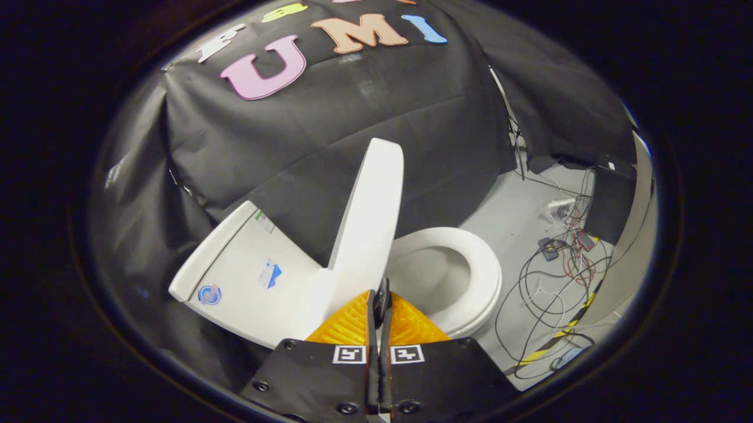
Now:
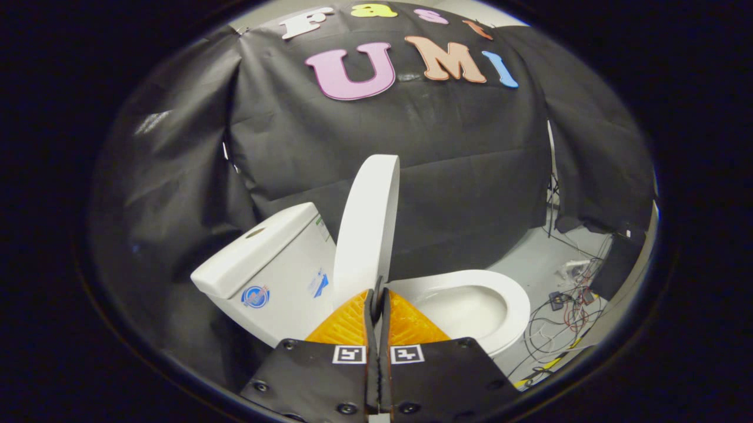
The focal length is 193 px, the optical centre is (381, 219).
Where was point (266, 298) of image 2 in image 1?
[218, 295]
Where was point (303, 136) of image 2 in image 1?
[234, 141]
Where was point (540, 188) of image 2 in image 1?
[498, 132]
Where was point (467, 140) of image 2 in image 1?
[396, 99]
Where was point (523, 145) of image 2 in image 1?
[465, 93]
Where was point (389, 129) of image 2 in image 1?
[310, 110]
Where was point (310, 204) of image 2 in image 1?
[247, 202]
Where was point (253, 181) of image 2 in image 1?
[203, 197]
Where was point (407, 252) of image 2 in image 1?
hidden
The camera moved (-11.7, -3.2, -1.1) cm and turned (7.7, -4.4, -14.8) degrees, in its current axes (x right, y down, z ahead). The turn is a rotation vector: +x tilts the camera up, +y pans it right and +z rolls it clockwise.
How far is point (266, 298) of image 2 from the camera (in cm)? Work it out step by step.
In image 1: (218, 295)
Lens distortion: too large to triangulate
Estimated depth ≈ 22.6 cm
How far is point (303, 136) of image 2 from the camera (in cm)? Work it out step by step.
In image 1: (234, 141)
Lens distortion: too large to triangulate
Estimated depth ≈ 55.1 cm
